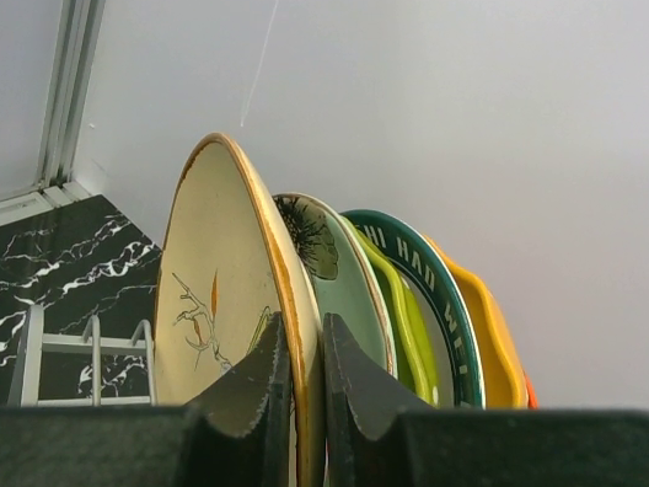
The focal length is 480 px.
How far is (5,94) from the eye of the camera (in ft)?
1.795

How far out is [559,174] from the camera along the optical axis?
39.2 centimetres

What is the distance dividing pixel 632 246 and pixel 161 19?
0.505 m

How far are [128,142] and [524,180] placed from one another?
473 mm

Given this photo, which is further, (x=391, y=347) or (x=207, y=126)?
(x=207, y=126)

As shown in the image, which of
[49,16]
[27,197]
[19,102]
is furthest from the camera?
[27,197]

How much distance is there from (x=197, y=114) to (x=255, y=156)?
0.288 feet

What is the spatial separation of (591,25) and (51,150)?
0.634 m

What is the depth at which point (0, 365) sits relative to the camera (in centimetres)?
44.6

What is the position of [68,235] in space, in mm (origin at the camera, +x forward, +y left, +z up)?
(595, 323, 10)

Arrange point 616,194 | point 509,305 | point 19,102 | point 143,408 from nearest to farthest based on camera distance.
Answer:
1. point 143,408
2. point 616,194
3. point 509,305
4. point 19,102

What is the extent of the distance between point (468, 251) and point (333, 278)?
26.7cm

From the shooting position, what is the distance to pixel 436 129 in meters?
0.424

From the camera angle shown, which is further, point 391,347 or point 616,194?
point 616,194

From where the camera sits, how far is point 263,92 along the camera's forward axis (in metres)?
0.492

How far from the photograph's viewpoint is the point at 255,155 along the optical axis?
52.3cm

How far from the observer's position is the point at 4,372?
0.443 m

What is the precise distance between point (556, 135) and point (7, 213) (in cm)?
61.4

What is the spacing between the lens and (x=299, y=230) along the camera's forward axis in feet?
0.788

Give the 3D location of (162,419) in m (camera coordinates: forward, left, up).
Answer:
(0.033, 0.011, -0.012)

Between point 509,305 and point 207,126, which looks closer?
point 509,305

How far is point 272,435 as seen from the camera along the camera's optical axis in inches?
2.85

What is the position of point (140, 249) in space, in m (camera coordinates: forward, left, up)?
(0.639, 0.247, -0.008)
